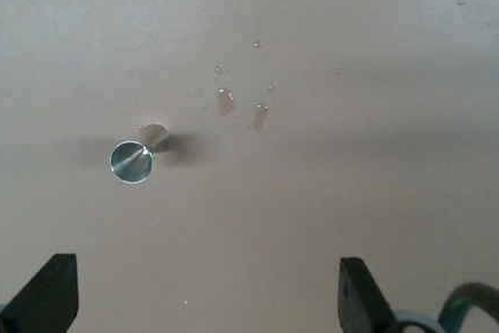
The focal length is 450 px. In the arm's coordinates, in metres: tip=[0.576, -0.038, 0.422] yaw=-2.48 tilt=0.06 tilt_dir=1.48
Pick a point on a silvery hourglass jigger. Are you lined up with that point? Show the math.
Silvery hourglass jigger: pixel (132, 157)
Going straight down, the gripper lands at: (241, 116)
Offset right in the picture ≈ -0.120 m
Offset up in the picture ≈ -0.031 m
Picture right, in the arm's axes = (cos(yaw), sin(yaw)) = (cos(-2.48), sin(-2.48)) = (-0.789, -0.614)
Picture up, in the arm's axes = (-sin(yaw), cos(yaw)) = (0.614, -0.789)
Move = offset right * picture right + offset up * picture up = -0.120 * (-0.789, -0.614) + (-0.031) * (0.614, -0.789) = (0.076, 0.098) m
Goal = tip + move = (0.576, -0.038) + (0.076, 0.098) = (0.652, 0.060) m
Length of the move = sqrt(0.076^2 + 0.098^2) = 0.124 m
Lined up (within 0.02 m)? 0.124 >= 0.02, so no
